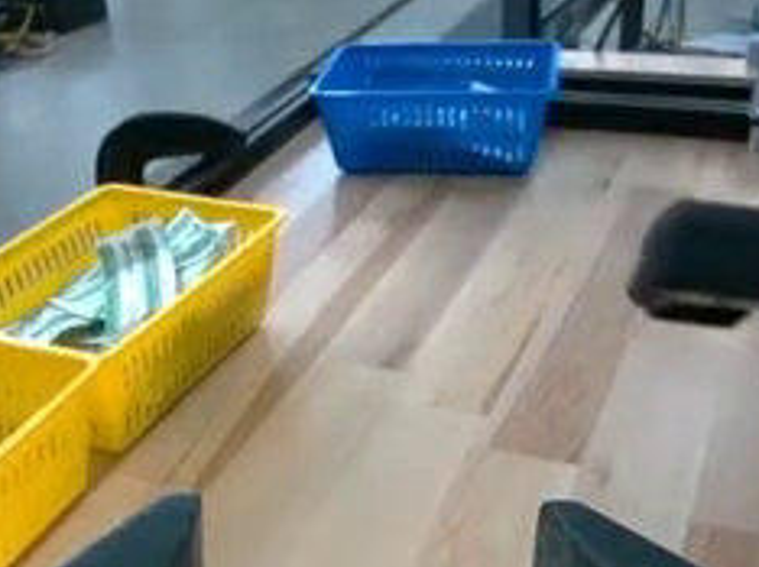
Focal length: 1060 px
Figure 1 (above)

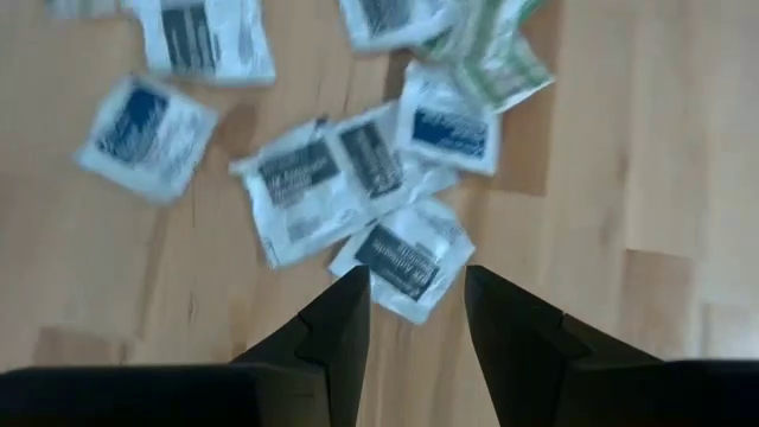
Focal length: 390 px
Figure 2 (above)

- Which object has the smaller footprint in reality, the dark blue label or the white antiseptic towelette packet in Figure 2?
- The dark blue label.
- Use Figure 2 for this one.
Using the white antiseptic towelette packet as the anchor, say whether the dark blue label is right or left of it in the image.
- Right.
